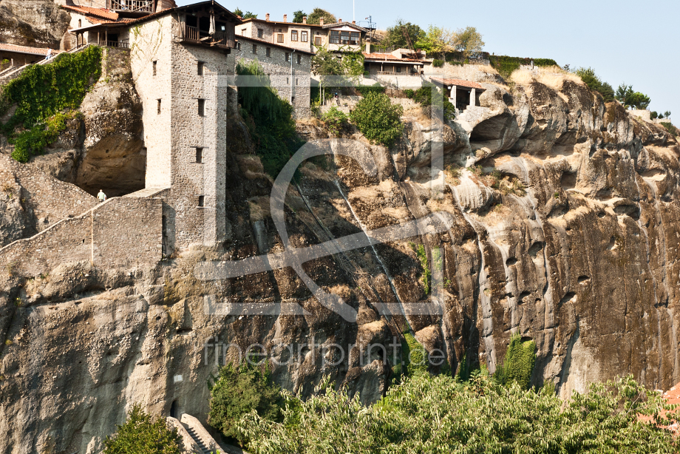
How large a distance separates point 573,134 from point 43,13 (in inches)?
1654

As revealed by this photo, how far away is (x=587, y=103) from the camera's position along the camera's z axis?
5910cm

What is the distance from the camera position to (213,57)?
1187 inches

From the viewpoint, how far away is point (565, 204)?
55098 millimetres

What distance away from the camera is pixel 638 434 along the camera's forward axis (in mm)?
18430

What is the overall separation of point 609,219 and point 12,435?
49263mm

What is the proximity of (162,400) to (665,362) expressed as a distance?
158ft

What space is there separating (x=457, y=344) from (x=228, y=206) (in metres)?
19.2

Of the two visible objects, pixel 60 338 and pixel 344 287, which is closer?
pixel 60 338

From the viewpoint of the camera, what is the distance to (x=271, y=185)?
3485 cm

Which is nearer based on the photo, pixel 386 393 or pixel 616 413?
pixel 616 413

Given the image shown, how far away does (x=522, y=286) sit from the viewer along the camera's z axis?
49.6 metres

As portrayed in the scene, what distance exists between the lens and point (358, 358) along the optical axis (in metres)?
34.1

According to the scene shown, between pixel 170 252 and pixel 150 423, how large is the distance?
22.7ft

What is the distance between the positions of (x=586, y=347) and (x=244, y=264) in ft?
111

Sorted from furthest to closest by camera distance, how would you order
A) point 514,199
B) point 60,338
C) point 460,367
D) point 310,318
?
point 514,199 > point 460,367 > point 310,318 > point 60,338

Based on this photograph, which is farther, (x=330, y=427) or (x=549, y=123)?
(x=549, y=123)

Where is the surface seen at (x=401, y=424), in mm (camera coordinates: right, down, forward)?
(1599, 5116, 17544)

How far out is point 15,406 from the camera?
23.4 m

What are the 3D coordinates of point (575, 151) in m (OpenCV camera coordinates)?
(20.29, -6.54, 58.50)

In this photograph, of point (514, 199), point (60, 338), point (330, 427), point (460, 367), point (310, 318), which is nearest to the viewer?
point (330, 427)

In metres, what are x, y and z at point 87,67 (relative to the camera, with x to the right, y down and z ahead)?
(-11.70, -7.39, 30.84)

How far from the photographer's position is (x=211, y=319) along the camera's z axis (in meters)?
28.9
